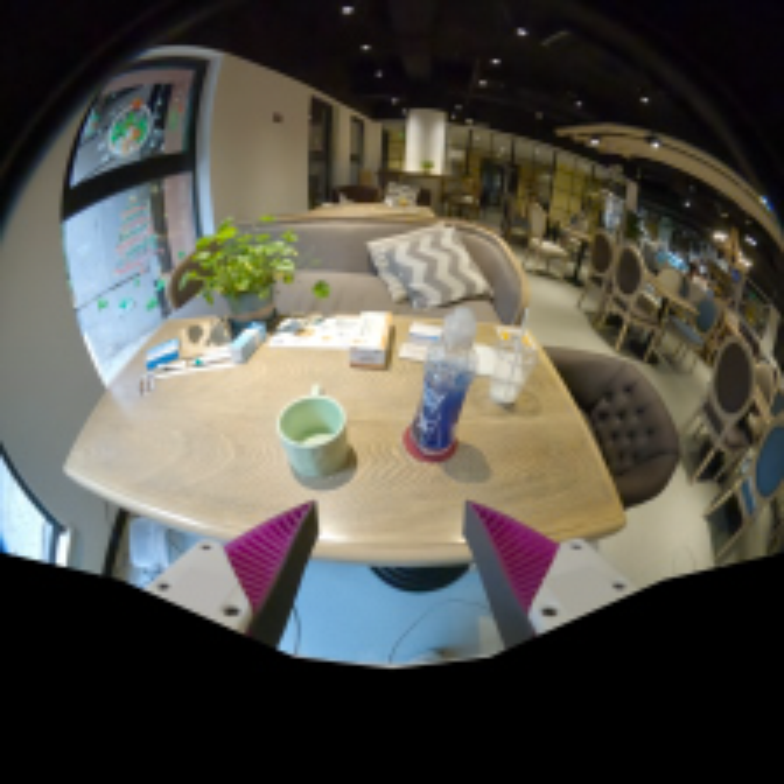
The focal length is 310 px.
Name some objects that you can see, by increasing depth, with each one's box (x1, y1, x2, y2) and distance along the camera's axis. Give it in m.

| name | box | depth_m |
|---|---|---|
| blue plastic bottle | [410, 308, 476, 458] | 0.343 |
| light green mug | [276, 385, 350, 476] | 0.483 |
| clear drinking glass | [490, 336, 539, 406] | 0.523 |
| green potted plant | [178, 217, 329, 322] | 0.605 |
| small white box | [350, 312, 392, 368] | 0.615 |
| blue and white box | [147, 340, 178, 371] | 0.615 |
| dark tufted armchair | [546, 346, 679, 508] | 0.698 |
| grey zigzag pillow | [385, 228, 494, 308] | 1.346 |
| grey zigzag pillow | [368, 224, 444, 304] | 1.451 |
| grey sofa | [168, 214, 528, 326] | 1.555 |
| wooden dining chair | [598, 245, 662, 360] | 1.907 |
| wooden dining chair | [578, 231, 616, 312] | 2.245 |
| dark tufted armchair | [332, 186, 382, 203] | 3.272 |
| wooden dining chair | [528, 203, 567, 276] | 3.314 |

